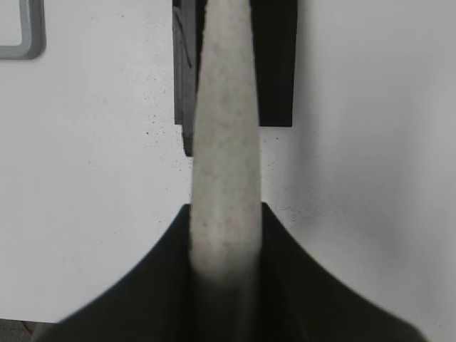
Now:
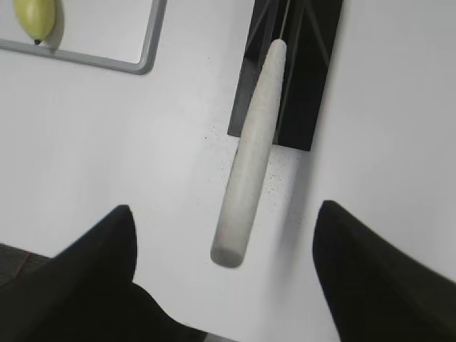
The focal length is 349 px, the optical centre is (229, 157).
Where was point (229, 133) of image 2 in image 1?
[177, 122]
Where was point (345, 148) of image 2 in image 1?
[338, 113]
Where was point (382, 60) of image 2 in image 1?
out of view
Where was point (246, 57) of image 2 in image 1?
[176, 5]
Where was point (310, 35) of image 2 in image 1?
out of view
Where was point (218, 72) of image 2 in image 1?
[141, 35]
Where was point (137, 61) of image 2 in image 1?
[19, 42]
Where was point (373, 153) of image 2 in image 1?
[376, 113]
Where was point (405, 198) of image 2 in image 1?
[422, 163]
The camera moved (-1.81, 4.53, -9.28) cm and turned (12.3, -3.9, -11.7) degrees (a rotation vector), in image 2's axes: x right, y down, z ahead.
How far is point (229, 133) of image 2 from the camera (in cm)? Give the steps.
Match in image 1: (177, 122)
Lens distortion: small
Corrected for the turn = (177, 122) rotated by (-12.3, 3.9, 11.7) degrees = (202, 189)
Disparity in y = 189 − 133 = 56 px
Pixels from centre = 189 − 157 = 32 px
Depth = (focal length × move down − pixels from centre × move ahead) ÷ disparity = (349 × 4.53 − 32 × (-9.28)) ÷ 56 = (1580.97 − (-296.96)) ÷ 56 = 1877.93 ÷ 56 = 33.5 cm
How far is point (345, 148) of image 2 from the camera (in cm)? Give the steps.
Match in image 1: (338, 113)
Lens distortion: small
Corrected for the turn = (338, 113) rotated by (-12.3, 3.9, 11.7) degrees = (364, 214)
Disparity in y = 214 − 148 = 66 px
Pixels from centre = 214 − 157 = 57 px
Depth = (focal length × move down − pixels from centre × move ahead) ÷ disparity = (349 × 4.53 − 57 × (-9.28)) ÷ 66 = (1580.97 − (-528.96)) ÷ 66 = 2109.93 ÷ 66 = 32.0 cm
